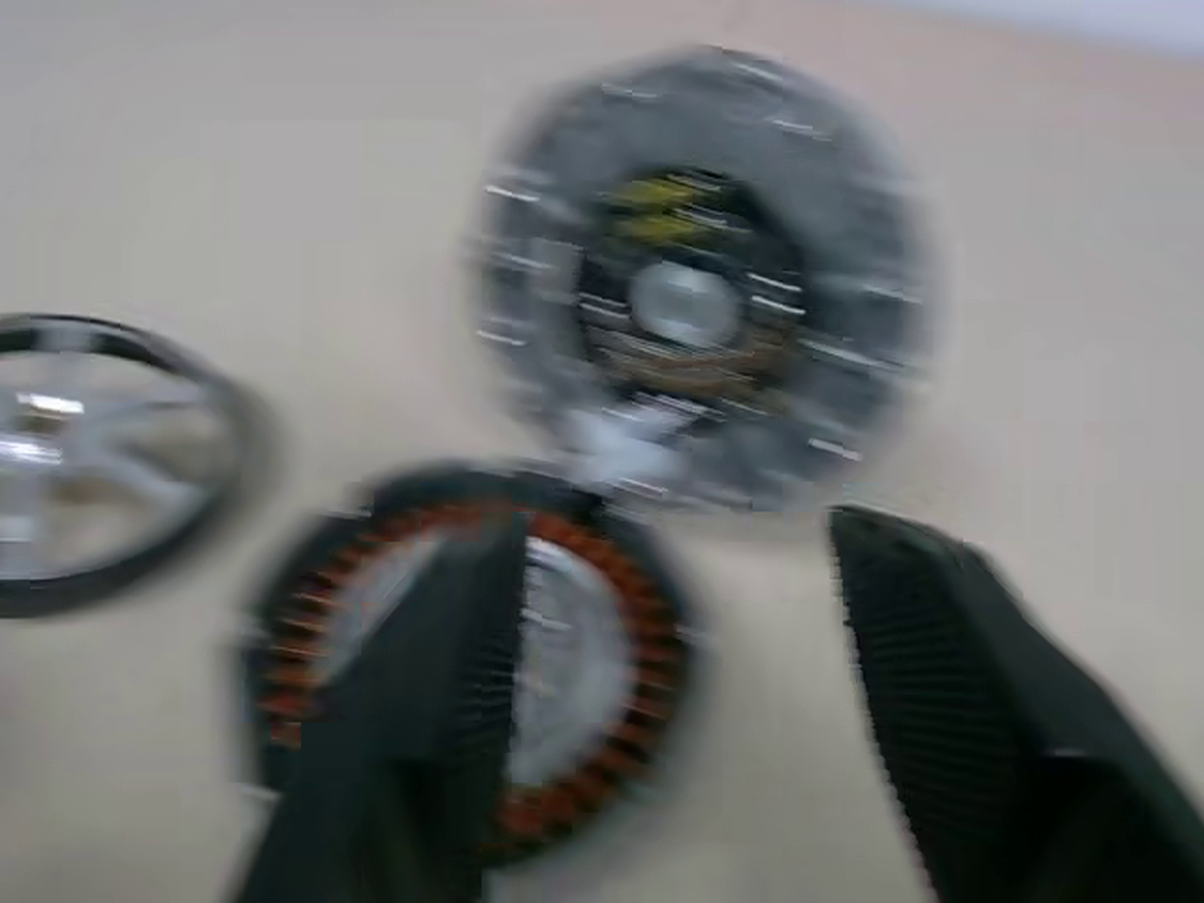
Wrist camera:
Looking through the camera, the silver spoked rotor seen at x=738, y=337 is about 15 cm away.
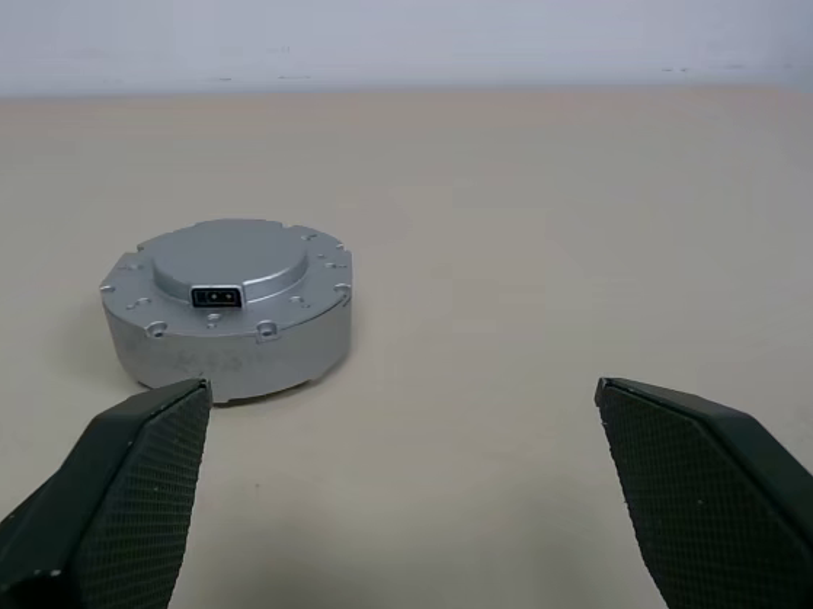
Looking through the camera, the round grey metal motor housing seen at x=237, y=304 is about 19 cm away.
